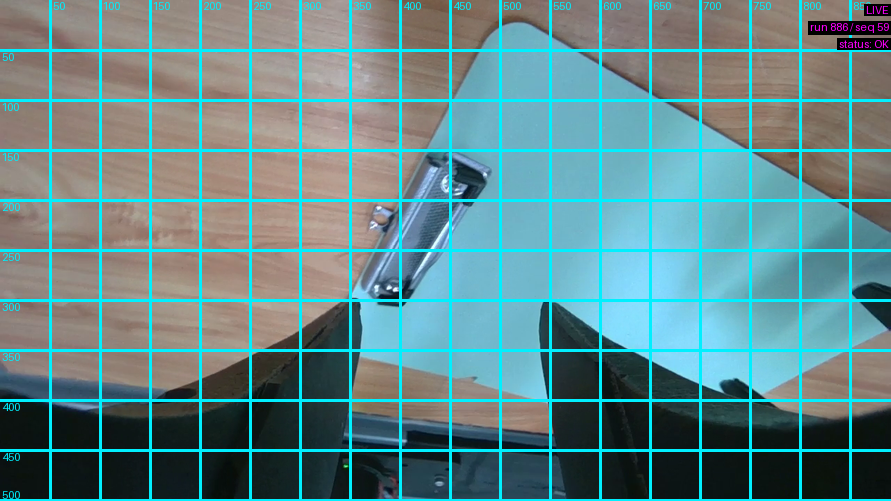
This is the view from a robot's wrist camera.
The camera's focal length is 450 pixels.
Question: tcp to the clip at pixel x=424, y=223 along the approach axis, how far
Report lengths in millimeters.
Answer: 74 mm

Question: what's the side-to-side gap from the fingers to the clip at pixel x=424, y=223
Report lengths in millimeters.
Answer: Left 13 mm

